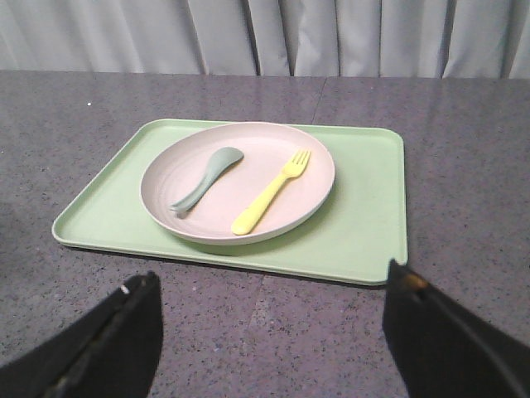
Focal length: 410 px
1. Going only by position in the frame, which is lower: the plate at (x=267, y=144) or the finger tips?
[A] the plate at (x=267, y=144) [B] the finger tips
[B]
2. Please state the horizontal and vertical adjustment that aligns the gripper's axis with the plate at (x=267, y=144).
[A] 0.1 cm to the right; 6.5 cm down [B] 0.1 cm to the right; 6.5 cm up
[A]
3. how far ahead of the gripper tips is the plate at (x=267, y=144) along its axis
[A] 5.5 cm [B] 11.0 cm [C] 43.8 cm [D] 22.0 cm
[C]
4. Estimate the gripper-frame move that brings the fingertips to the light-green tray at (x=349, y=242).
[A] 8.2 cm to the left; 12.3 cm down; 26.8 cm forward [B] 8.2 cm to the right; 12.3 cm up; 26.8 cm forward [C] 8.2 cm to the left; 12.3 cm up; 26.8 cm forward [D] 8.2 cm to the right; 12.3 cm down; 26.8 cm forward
[D]
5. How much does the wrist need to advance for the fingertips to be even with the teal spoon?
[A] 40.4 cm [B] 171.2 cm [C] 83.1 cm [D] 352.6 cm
[A]
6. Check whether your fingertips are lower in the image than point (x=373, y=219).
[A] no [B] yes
[B]
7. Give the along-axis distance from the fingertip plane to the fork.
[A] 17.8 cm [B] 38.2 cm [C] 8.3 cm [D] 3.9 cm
[B]
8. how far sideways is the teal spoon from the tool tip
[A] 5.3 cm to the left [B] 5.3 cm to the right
[A]
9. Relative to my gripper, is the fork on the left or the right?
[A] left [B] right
[B]
